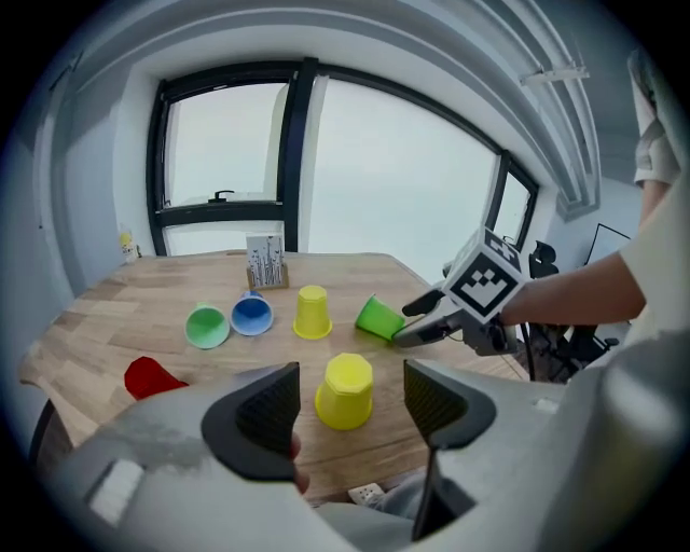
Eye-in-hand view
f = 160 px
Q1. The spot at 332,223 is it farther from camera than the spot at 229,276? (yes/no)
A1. Yes

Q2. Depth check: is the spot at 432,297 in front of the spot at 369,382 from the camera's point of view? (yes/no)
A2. No

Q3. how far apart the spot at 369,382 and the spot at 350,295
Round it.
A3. 29cm

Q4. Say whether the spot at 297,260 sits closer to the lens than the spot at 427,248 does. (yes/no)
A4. Yes

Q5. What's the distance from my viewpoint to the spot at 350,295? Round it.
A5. 42cm

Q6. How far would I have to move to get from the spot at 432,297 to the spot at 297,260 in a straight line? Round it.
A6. 48cm

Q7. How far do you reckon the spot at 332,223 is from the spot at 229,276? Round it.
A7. 71cm

